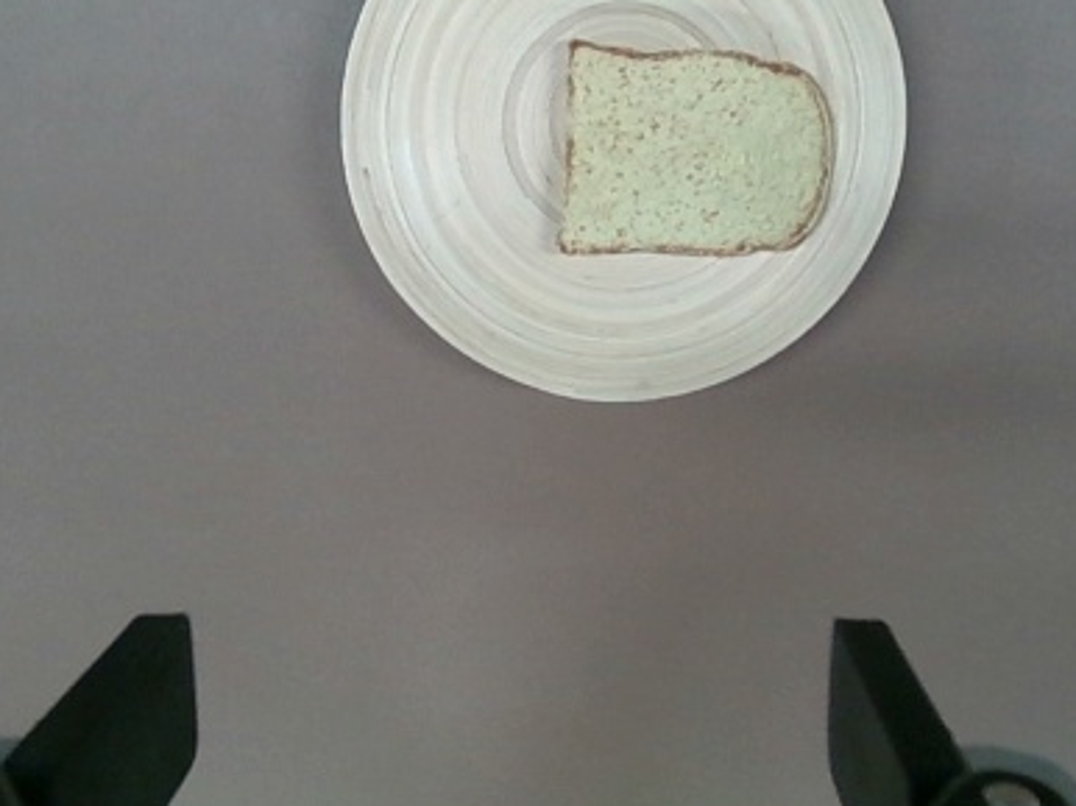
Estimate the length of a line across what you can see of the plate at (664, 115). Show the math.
Real size: about 30.3 cm
Opposite edges: (344, 115), (904, 115)
Size in pixels = 904 - 344 = 560 px
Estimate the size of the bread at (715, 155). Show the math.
Real size: about 14.2 cm
Opposite edges: (566, 147), (828, 162)
Size in pixels = sqrt((828 - 566)^2 + (162 - 147)^2) = 262 px
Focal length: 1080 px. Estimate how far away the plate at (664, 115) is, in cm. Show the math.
Distance = focal length * real size / size in pixels = 1080 * 30.3 / 560 = 58.4 cm
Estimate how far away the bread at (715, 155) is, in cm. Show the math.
Distance = focal length * real size / size in pixels = 1080 * 14.2 / 262 = 58.5 cm
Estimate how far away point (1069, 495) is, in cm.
65.2
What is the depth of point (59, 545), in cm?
67.6
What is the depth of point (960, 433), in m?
0.649
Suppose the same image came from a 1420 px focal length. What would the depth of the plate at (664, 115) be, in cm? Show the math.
Distance = focal length * real size / size in pixels = 1420 * 30.3 / 560 = 76.8 cm
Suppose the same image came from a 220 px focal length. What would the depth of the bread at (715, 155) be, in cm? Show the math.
Distance = focal length * real size / size in pixels = 220 * 14.2 / 262 = 11.9 cm
